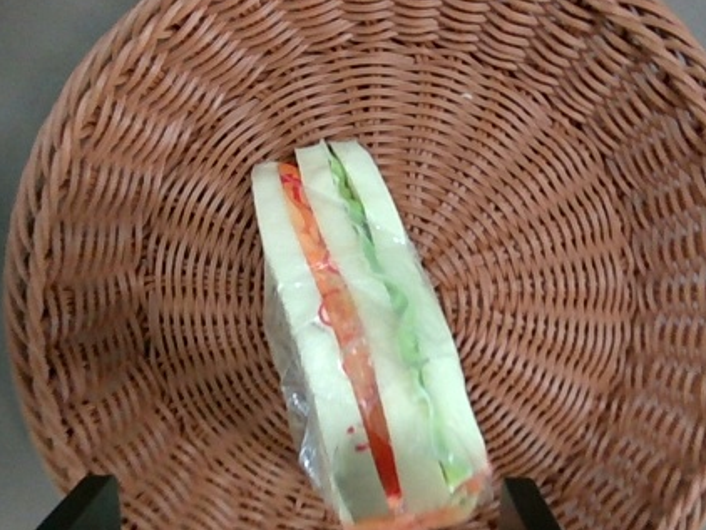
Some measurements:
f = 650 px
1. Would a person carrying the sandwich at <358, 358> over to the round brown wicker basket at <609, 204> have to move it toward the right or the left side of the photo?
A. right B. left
A. right
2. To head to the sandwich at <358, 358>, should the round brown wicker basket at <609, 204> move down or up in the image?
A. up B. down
B. down
